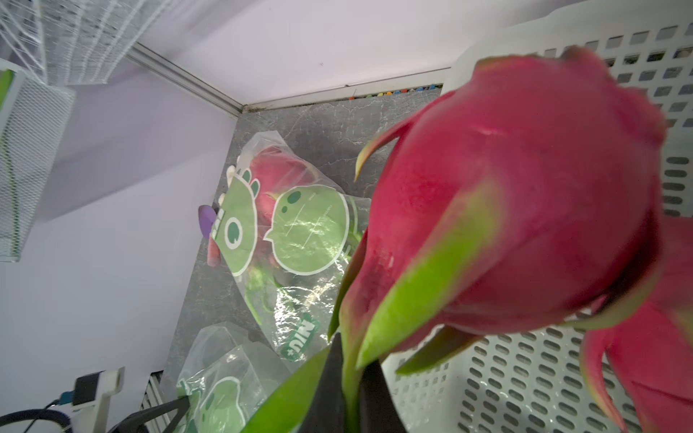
Which way is the white basket at column 509, row 386, left or right of the gripper jaws? Right.
